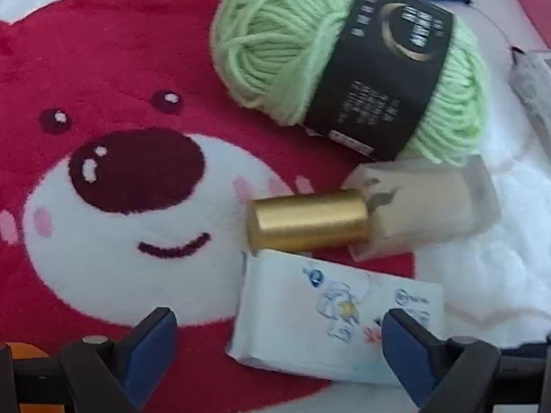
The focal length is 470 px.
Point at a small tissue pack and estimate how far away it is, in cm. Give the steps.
Location: (334, 329)
Edge pixels: (328, 379), (349, 266)
Apparent size = sqrt((349 - 328)^2 + (379 - 266)^2) = 115 px
Physical size ≈ 4.3 cm
Depth = focal length * physical size / apparent size = 470 * 4.3 / 115 = 17.6 cm
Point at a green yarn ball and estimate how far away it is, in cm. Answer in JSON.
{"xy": [352, 66], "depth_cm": 16.8}
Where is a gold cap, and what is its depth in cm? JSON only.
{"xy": [308, 221], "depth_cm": 17.9}
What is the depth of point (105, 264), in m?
0.167
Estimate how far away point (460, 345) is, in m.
0.104
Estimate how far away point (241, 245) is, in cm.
18.4
